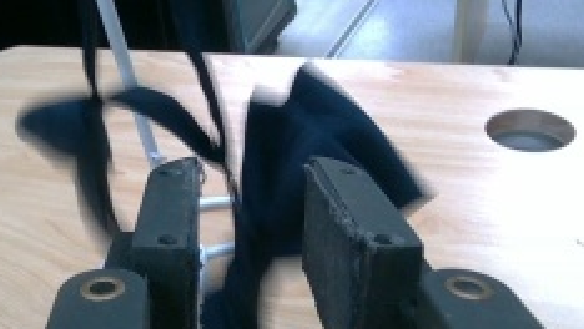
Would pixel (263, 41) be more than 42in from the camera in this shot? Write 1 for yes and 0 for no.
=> 1
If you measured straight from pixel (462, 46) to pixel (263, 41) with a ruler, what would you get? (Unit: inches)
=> 27.2in
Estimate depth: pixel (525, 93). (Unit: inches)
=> 15.8in
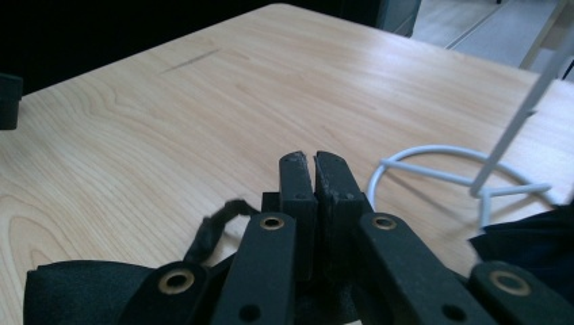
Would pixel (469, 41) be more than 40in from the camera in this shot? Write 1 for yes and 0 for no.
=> 1
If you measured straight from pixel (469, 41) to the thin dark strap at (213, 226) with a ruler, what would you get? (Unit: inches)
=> 90.6in
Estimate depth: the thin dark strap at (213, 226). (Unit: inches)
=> 7.8in
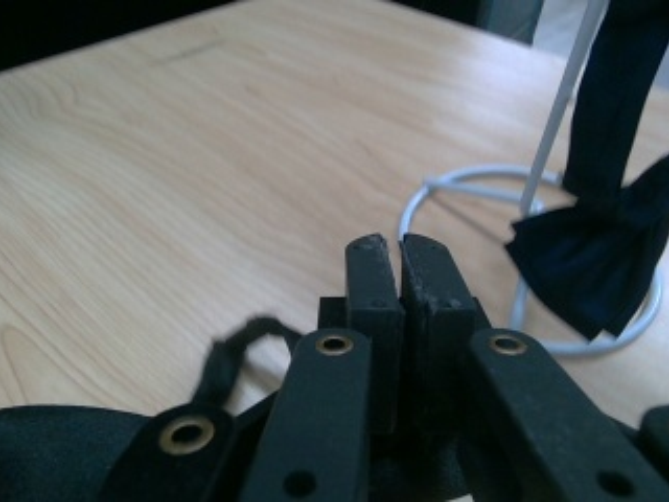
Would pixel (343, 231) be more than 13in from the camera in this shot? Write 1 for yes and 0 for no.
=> 0
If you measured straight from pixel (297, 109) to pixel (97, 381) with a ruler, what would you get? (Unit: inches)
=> 9.2in
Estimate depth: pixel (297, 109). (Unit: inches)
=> 13.6in
